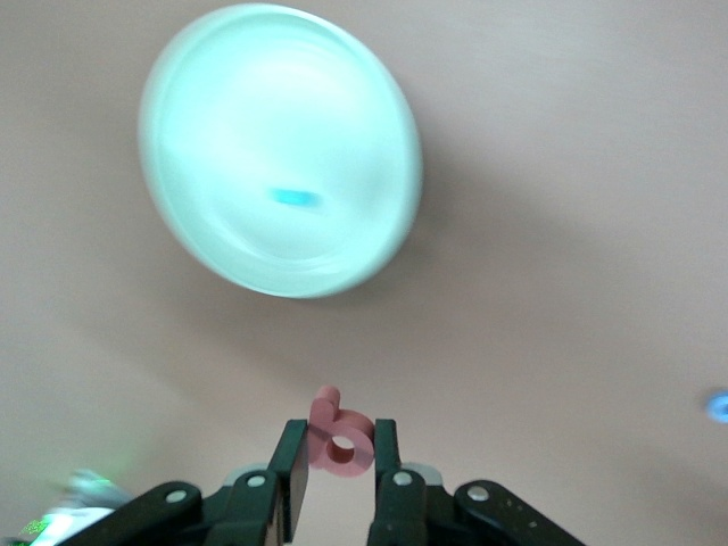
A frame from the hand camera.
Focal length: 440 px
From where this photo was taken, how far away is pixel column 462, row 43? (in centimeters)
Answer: 27.7 cm, roughly.
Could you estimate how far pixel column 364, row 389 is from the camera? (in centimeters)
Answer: I'd say 39.4 cm.
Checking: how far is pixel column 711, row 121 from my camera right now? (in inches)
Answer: Pixel column 711, row 121 sits about 10.4 in away.
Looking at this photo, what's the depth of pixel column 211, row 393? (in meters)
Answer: Its depth is about 0.434 m.
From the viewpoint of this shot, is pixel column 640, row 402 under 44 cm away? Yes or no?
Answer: Yes.
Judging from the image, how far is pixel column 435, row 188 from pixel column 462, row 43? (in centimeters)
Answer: I get 9.3 cm.
